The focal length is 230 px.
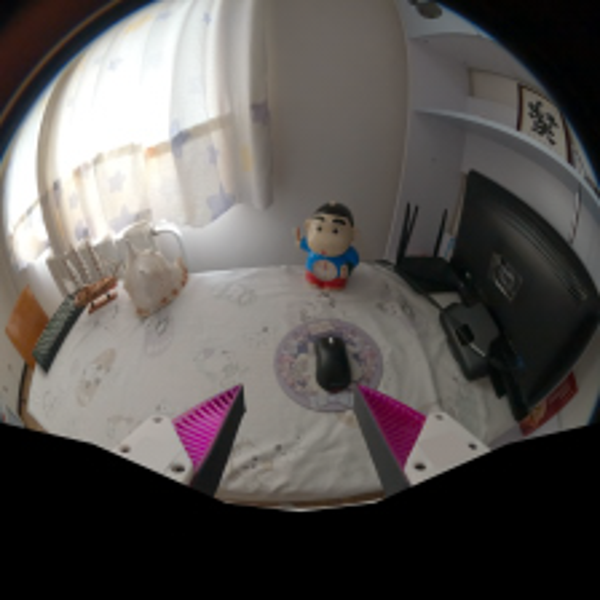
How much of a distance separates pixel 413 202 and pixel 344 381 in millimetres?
713

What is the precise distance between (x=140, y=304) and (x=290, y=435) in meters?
0.495

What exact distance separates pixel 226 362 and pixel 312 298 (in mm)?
270

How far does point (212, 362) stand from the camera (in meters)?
0.460

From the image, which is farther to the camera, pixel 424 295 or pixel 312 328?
pixel 424 295

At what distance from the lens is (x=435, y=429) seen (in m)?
0.082

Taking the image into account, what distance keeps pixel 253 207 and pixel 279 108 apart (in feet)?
1.237

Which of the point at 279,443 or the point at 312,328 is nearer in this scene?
the point at 279,443

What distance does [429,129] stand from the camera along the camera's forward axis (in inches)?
21.75

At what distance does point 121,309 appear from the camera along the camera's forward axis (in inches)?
21.64

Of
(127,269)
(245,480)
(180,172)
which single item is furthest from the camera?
(180,172)

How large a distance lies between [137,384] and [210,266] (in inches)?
25.34

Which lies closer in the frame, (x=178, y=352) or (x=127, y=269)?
(x=178, y=352)

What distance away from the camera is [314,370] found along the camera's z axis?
0.455 meters

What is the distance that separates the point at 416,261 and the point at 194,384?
0.716 m

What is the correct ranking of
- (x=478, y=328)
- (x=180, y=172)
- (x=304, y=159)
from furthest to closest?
(x=304, y=159) > (x=180, y=172) > (x=478, y=328)

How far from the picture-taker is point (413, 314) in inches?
22.43

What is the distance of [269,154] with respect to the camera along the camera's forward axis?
0.604 metres

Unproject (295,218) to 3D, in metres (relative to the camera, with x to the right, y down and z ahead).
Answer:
(-0.016, -0.298, 0.829)

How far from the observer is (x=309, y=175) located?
2.361ft

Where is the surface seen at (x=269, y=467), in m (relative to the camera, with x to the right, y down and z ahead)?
(-0.052, 0.280, 0.313)

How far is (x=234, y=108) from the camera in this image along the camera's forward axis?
51.6cm

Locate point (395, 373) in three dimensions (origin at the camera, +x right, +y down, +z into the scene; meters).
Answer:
(0.199, 0.157, 0.447)
